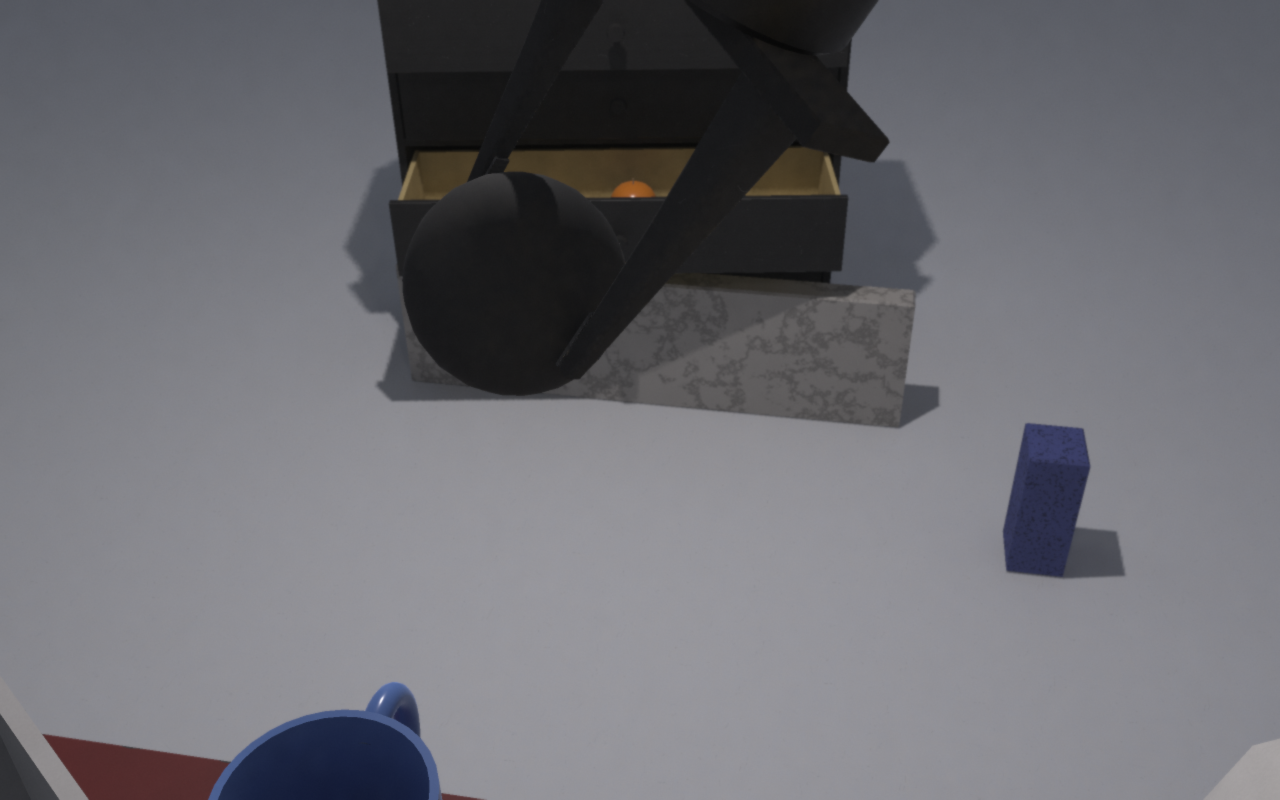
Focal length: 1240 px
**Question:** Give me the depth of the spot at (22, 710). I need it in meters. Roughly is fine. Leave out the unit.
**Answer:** 0.3

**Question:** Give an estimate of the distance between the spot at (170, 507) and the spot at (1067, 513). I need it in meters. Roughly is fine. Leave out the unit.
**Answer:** 1.4

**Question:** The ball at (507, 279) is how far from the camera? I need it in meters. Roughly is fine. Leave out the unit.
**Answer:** 0.3

